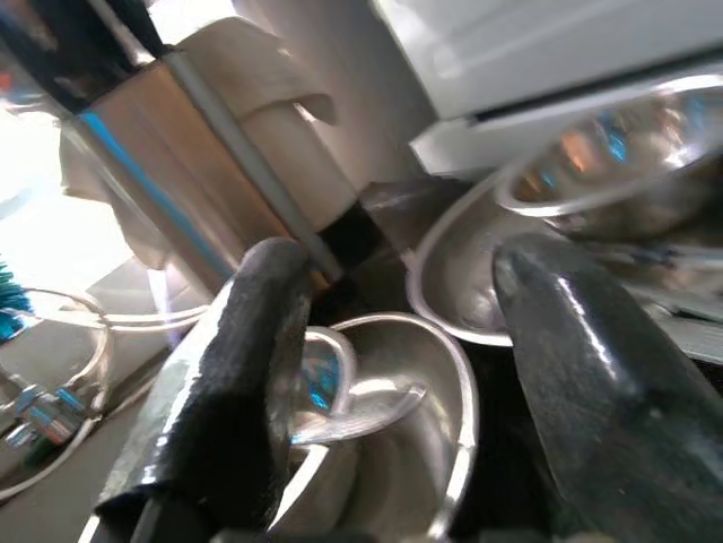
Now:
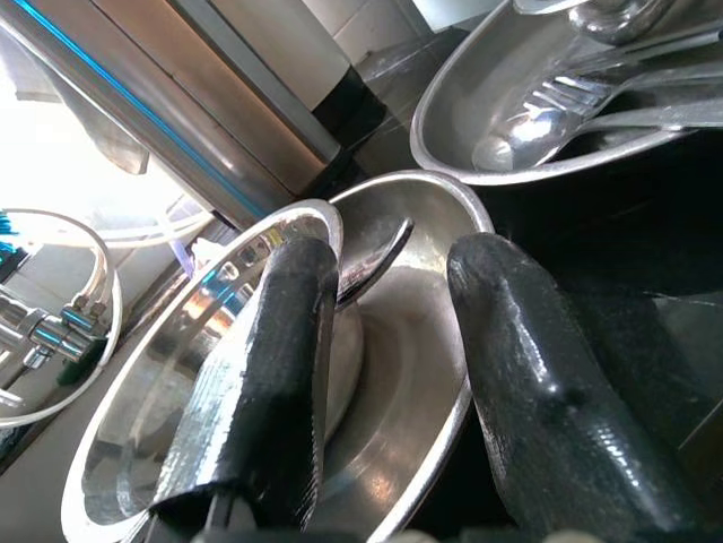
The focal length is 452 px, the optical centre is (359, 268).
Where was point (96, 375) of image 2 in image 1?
[65, 457]
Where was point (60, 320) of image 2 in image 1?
[55, 399]
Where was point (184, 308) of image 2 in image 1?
hidden
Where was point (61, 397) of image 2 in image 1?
[21, 478]
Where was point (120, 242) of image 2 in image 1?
[119, 326]
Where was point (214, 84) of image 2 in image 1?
[245, 209]
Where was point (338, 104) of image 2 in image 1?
[342, 229]
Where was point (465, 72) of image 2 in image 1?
[456, 235]
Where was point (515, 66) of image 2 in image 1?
[495, 236]
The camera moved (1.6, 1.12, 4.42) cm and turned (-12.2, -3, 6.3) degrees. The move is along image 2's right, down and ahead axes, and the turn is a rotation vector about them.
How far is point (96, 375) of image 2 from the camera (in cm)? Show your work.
Match in image 1: (65, 457)
Lens distortion: small
With the camera's turn undone = (65, 457) rotated by (12.2, 3, -6.3) degrees = (131, 374)
Shift in x = 131 - 96 = 35 px
Pixels from centre = 131 - 359 = -228 px
Depth = (focal length * move right - pixels from centre * move ahead) / shift = (452 * 1.6 - (-228) * 4.42) / 35 = (723.2 - (-1007.76)) / 35 = 1730.96 / 35 = 49.5 cm
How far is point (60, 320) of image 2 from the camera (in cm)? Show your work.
Match in image 1: (55, 399)
Lens distortion: small
With the camera's turn undone = (55, 399) rotated by (12.2, 3, -6.3) degrees = (110, 326)
Shift in x = 110 - 60 = 50 px
Pixels from centre = 110 - 359 = -249 px
Depth = (focal length * move right - pixels from centre * move ahead) / shift = (452 * 1.6 - (-249) * 4.42) / 50 = (723.2 - (-1100.58)) / 50 = 1823.78 / 50 = 36.5 cm
